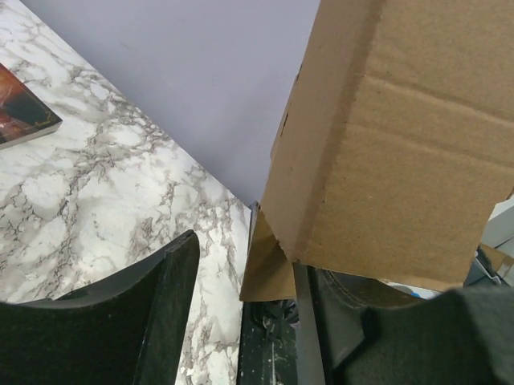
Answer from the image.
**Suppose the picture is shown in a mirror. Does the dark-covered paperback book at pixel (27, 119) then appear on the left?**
No.

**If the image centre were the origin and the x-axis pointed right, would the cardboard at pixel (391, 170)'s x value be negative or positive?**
Positive.

